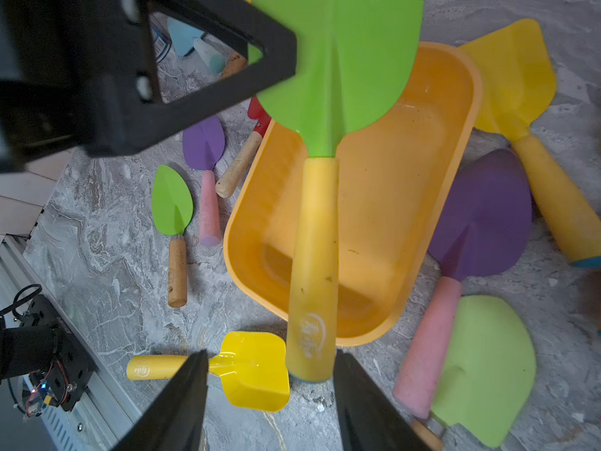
Relative to the jaws and in their own frame, the shovel @ column 314, row 203 is two centimetres to the right, four centimetres up and five centimetres forward.
The along-axis distance from the fingertips to the pink handle @ column 429, row 345 works out to eight centimetres.
